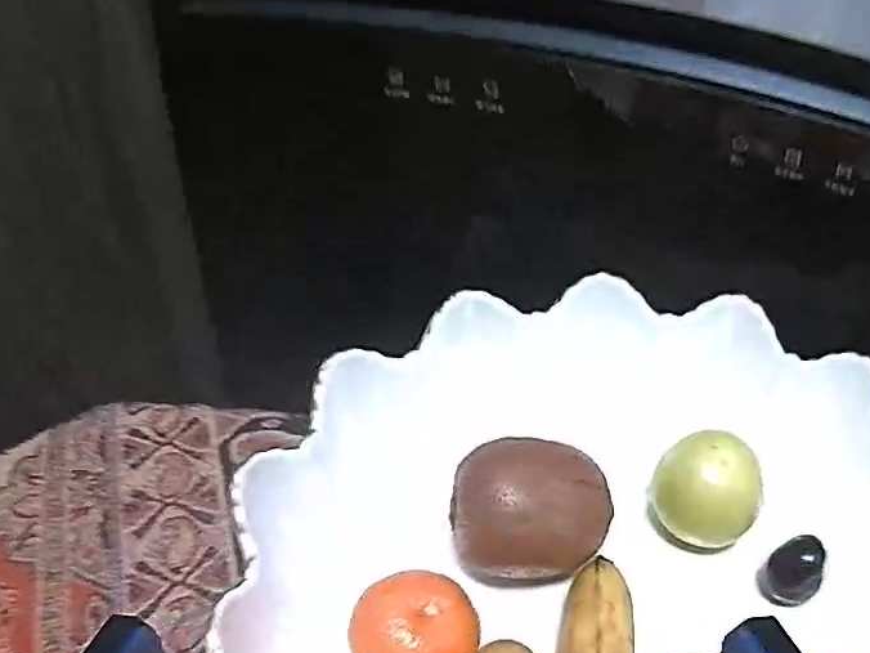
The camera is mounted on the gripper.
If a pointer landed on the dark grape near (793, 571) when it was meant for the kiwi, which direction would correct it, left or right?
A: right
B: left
B
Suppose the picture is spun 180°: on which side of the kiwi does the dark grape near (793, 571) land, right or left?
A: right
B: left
B
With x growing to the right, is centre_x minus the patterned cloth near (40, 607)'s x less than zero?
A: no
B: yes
A
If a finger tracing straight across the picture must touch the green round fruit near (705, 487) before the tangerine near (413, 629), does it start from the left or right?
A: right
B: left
A
